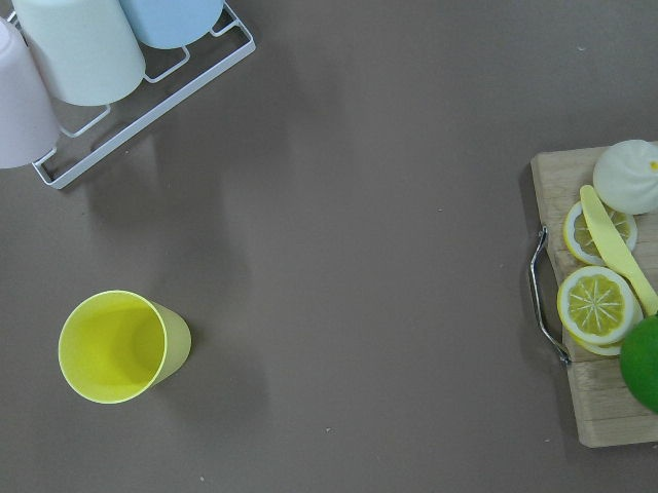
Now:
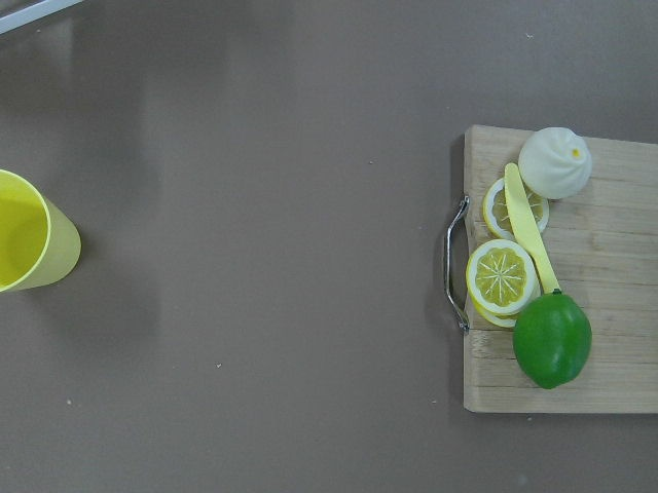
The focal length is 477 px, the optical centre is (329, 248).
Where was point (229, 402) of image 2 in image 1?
[344, 463]
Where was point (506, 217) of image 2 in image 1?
[590, 241]
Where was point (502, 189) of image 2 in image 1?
[580, 213]
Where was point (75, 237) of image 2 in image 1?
[185, 330]
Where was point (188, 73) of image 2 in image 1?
[257, 161]
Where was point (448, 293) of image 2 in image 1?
[543, 327]
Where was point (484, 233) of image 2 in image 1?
[570, 261]
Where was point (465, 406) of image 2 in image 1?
[581, 442]
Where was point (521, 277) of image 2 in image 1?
[618, 302]
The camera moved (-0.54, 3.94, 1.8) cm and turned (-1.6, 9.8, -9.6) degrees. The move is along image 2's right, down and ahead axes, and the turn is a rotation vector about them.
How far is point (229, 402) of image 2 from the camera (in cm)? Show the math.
Same point in image 1: (344, 463)
Lens distortion: small
Corrected for the turn = (344, 463) rotated by (1.6, -9.8, 9.6) degrees = (227, 443)
Shift in y = 443 - 402 = 41 px
Pixels from centre = 443 - 248 = 195 px
Depth = (focal length * move down - pixels from centre * move ahead) / shift = (477 * 3.94 - 195 * 1.8) / 41 = (1879.38 - 351) / 41 = 1528.38 / 41 = 37.3 cm
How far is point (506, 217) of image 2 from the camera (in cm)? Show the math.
Same point in image 1: (590, 241)
Lens distortion: small
Corrected for the turn = (590, 241) rotated by (1.6, -9.8, 9.6) degrees = (491, 263)
Shift in y = 263 - 217 = 46 px
Pixels from centre = 263 - 248 = 15 px
Depth = (focal length * move down - pixels from centre * move ahead) / shift = (477 * 3.94 - 15 * 1.8) / 46 = (1879.38 - 27) / 46 = 1852.38 / 46 = 40.3 cm
